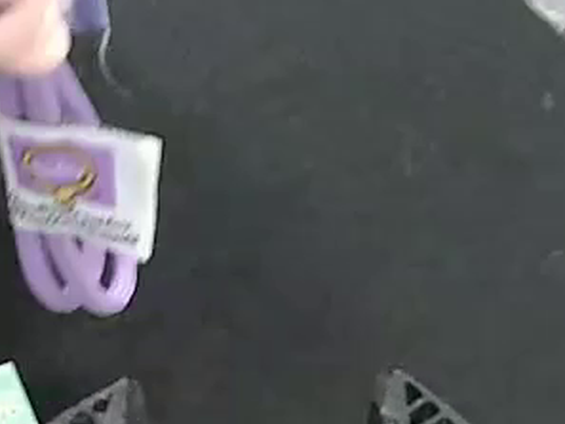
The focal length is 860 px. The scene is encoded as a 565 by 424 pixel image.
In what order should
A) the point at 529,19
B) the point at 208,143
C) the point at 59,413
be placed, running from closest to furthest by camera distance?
the point at 59,413
the point at 208,143
the point at 529,19

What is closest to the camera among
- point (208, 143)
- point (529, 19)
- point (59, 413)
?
point (59, 413)

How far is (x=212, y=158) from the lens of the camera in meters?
0.30

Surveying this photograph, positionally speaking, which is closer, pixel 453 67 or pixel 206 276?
pixel 206 276

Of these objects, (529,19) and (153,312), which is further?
(529,19)

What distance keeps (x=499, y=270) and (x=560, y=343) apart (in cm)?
3.4

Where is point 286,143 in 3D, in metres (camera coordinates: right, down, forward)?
(0.001, -0.025, 0.319)

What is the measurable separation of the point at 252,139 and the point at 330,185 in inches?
1.29

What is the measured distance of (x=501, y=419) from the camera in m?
0.29

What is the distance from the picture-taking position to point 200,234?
285mm

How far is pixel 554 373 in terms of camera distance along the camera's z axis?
312 mm

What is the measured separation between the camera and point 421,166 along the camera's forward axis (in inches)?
13.29

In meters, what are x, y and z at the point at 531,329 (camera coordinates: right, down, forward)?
(0.090, 0.043, 0.319)

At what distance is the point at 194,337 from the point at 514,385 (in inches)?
4.58

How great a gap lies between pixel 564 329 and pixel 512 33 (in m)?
0.14

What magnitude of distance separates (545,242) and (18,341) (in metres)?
0.20

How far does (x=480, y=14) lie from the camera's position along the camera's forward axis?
394 millimetres

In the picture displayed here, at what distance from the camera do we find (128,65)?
0.31m

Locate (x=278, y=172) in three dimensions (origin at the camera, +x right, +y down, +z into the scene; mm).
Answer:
(-1, -14, 311)

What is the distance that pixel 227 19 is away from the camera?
33.8 centimetres

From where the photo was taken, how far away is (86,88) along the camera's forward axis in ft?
0.97

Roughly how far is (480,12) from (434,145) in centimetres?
8.3
